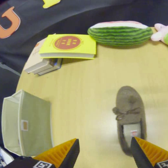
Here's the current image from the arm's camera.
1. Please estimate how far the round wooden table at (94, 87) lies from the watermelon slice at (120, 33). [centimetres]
27.2 centimetres
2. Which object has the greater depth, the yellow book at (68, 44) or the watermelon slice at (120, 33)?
the yellow book
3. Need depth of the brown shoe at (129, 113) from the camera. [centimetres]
23.3 centimetres
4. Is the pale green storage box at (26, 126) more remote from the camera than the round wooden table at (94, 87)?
no
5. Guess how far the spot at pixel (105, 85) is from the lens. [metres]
0.401 metres
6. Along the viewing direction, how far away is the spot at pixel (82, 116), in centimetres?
37.4 centimetres
